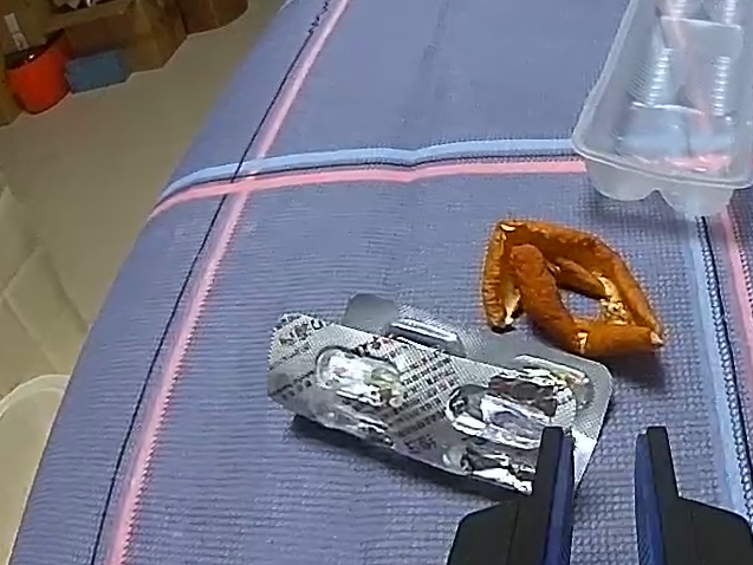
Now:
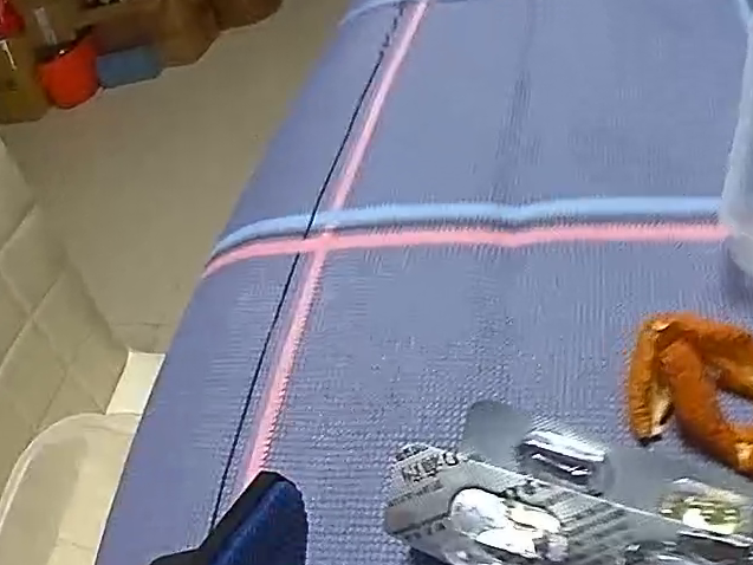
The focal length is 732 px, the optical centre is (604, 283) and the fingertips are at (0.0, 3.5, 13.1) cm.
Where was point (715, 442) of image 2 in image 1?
[555, 327]
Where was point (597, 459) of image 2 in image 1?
[451, 339]
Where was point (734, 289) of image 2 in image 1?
[596, 211]
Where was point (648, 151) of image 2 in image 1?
[541, 103]
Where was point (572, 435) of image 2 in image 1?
[433, 322]
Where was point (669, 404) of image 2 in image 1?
[520, 299]
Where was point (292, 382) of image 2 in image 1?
[212, 294]
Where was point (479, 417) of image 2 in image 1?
[357, 307]
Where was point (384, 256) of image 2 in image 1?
[298, 192]
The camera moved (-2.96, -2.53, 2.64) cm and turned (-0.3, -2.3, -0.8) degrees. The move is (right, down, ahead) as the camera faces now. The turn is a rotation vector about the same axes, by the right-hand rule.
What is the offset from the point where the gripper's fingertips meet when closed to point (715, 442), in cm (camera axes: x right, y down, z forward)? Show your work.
In image 1: (555, 327)
Lens distortion: small
Corrected for the turn = (555, 327) rotated by (0.3, 2.3, 0.8) degrees = (584, 323)
Disparity in x = 584 - 715 = -131 px
Pixels from centre = 584 - 604 = -20 px
Depth = (focal length × move right - pixels from centre × move ahead) / disparity = (732 × (-2.96) - (-20) × 2.64) / (-131) = (-2166.72 - (-52.8)) / (-131) = -2113.92 / (-131) = 16.1 cm
Right of the camera = (x - centre x) × depth / focal length = (715 - 604) × 16.1 / 732 = 2.4 cm
Down from the camera = (y - centre y) × depth / focal length = (442 - 283) × 16.1 / 732 = 3.5 cm
From the fingertips = (right, down, depth) - fingertips = (2.4, 3.5, 16.1) - (0.0, 3.5, 13.1) = (2.4, 0.0, 3.0) cm
Between the fingers? no
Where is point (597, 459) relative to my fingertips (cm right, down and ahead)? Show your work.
In image 1: (451, 339)
Lens distortion: small
Corrected for the turn = (451, 339) rotated by (0.3, 2.3, 0.8) degrees = (481, 333)
Disparity in y = 333 - 459 = -126 px
Pixels from centre = 333 - 283 = 50 px
Depth = (focal length × move down - pixels from centre × move ahead) / disparity = (732 × (-2.53) - 50 × 2.64) / (-126) = (-1851.96 - 132) / (-126) = -1983.96 / (-126) = 15.7 cm
Right of the camera = (x - centre x) × depth / focal length = (597 - 604) × 15.7 / 732 = -0.2 cm
Down from the camera = (y - centre y) × depth / focal length = (459 - 283) × 15.7 / 732 = 3.8 cm
From the fingertips = (right, down, depth) - fingertips = (-0.2, 3.8, 15.7) - (0.0, 3.5, 13.1) = (-0.2, 0.3, 2.6) cm
Between the fingers? no
